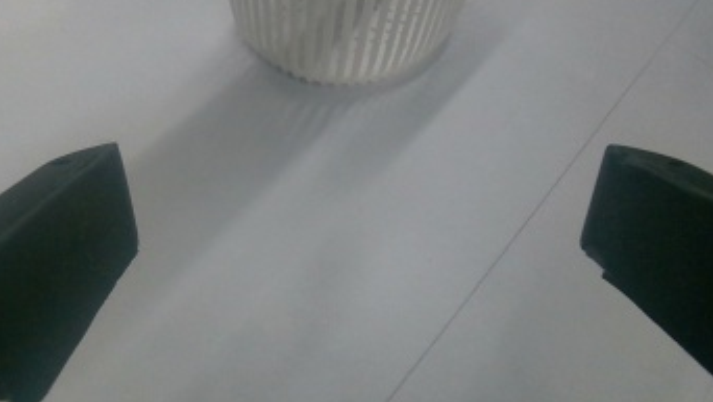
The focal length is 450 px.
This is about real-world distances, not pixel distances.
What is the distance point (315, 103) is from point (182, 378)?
0.13m

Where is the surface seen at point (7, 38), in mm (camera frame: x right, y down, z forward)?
(-171, -80, 210)

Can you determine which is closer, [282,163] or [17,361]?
[17,361]

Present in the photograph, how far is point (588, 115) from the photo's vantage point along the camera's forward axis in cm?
24.3

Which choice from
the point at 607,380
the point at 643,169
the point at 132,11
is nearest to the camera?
the point at 643,169

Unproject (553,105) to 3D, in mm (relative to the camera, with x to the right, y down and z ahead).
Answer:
(102, -50, 242)

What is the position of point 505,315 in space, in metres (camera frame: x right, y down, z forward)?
(0.060, 0.047, 0.187)

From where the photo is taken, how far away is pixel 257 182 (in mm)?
197

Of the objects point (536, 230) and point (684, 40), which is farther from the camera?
point (684, 40)

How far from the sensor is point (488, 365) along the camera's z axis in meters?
0.18

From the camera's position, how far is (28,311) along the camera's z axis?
0.192ft

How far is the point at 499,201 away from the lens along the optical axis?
0.693 feet

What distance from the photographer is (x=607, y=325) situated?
19.2cm

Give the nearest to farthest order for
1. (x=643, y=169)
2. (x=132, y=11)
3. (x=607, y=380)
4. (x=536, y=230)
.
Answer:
(x=643, y=169) → (x=607, y=380) → (x=536, y=230) → (x=132, y=11)

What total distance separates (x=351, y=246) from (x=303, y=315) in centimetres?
3.5

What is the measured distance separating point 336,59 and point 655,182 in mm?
153

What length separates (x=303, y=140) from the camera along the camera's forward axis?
210 mm

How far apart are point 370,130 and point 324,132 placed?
2.2 cm

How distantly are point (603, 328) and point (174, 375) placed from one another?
0.17m

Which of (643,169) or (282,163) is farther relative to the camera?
(282,163)

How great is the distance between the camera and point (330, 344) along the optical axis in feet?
0.56

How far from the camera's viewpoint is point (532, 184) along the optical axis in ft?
0.71

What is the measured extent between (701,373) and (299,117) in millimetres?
200
